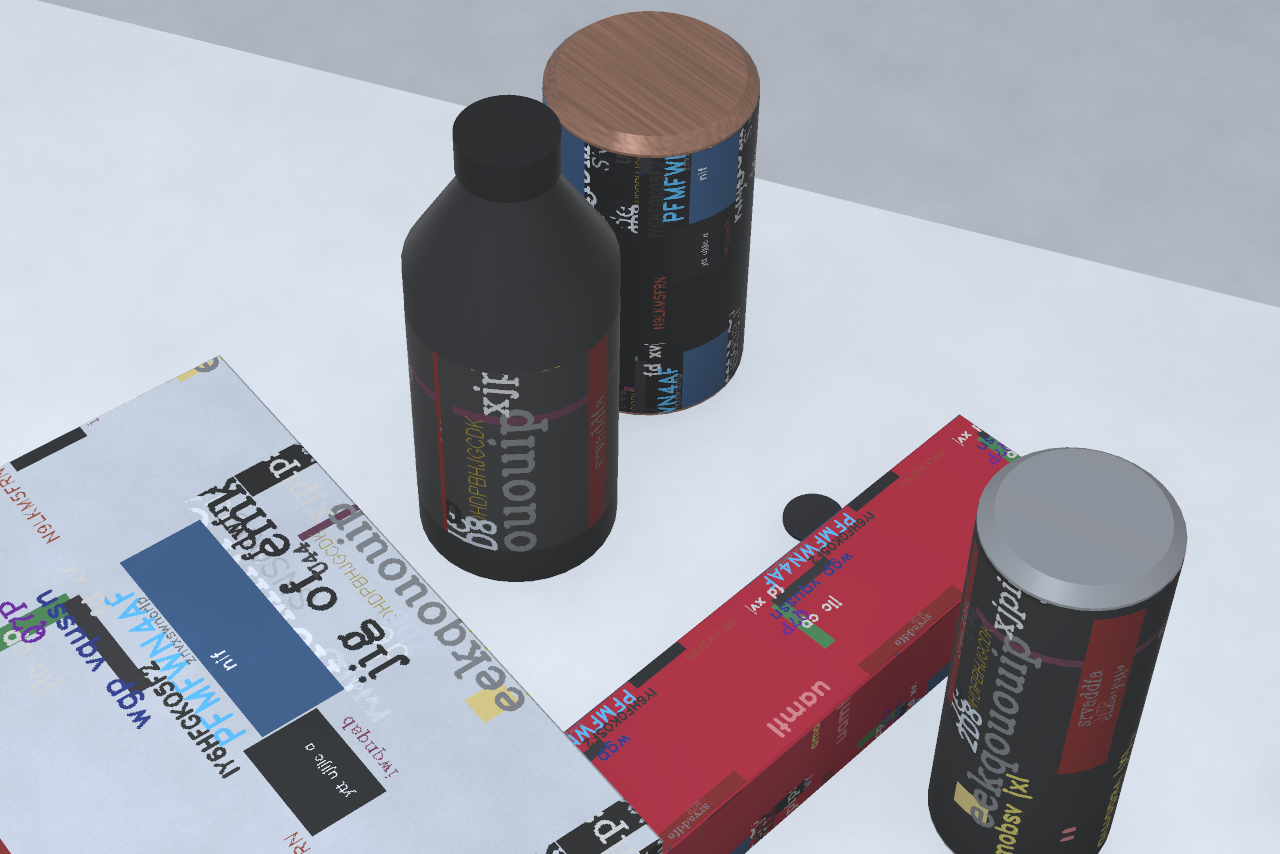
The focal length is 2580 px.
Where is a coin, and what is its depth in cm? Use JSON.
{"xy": [808, 514], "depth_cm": 82.0}
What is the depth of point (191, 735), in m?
0.69
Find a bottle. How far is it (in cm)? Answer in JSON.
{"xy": [513, 352], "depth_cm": 72.6}
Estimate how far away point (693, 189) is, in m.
0.77
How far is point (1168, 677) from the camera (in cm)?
78.2
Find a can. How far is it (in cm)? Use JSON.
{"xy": [1053, 652], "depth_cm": 64.9}
